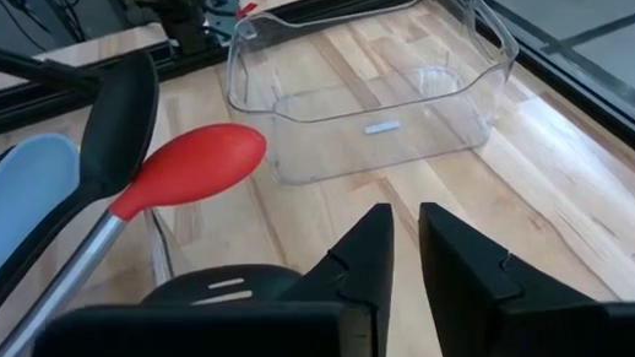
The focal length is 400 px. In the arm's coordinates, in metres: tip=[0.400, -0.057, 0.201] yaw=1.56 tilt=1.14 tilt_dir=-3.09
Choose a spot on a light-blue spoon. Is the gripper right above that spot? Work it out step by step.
Light-blue spoon: at (31, 188)
Spot straight below the gripper: below the picture
Gap right in the picture ≈ -0.262 m
Gap up in the picture ≈ 0.110 m
Picture right, in the arm's axes = (cos(yaw), sin(yaw)) = (cos(1.56), sin(1.56)) = (0.011, 1.000)
Picture up, in the arm's axes = (-sin(yaw), cos(yaw)) = (-1.000, 0.011)
Move = gap right × picture right + gap up × picture up = -0.262 × (0.011, 1.000) + 0.110 × (-1.000, 0.011) = (-0.113, -0.261) m
Goal = tip + move = (0.400, -0.057) + (-0.113, -0.261) = (0.287, -0.318) m
Length of the move = √((-0.113)² + (-0.261)²) = 0.284 m
Lined up (within 0.02 m)? 0.284 ≥ 0.02, so no
